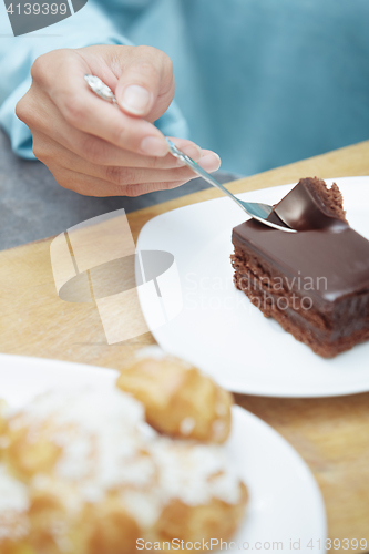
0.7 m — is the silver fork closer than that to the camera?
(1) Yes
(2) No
1
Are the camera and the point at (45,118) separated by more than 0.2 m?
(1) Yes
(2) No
1
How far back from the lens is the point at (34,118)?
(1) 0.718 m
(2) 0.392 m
2
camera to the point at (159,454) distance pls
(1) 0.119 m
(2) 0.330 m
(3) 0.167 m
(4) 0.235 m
4
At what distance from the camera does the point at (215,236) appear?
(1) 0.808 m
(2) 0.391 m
2
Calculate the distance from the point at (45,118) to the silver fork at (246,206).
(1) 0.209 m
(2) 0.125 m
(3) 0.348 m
2
